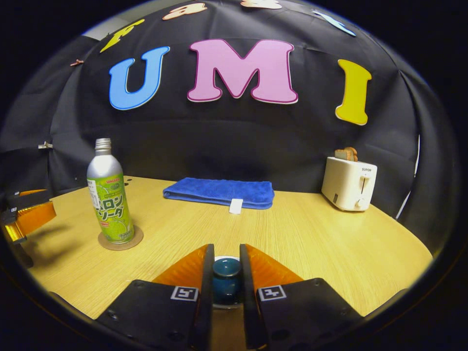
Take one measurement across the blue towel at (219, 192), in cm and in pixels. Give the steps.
Actual span: about 37.4 cm
Endpoints: (163, 190), (273, 195)
Apparent span = sqrt((273 - 163)^2 + (195 - 190)^2) = 110 px
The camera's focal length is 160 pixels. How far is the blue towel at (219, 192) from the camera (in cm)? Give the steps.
Distance = focal length * actual span / apparent span = 160 * 37.4 / 110 = 54.4 cm
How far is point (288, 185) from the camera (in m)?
0.600
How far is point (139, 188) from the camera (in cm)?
57.7
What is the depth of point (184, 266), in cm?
9.7
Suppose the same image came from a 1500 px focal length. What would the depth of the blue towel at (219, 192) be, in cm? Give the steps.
Distance = focal length * actual span / apparent span = 1500 * 37.4 / 110 = 510.0 cm
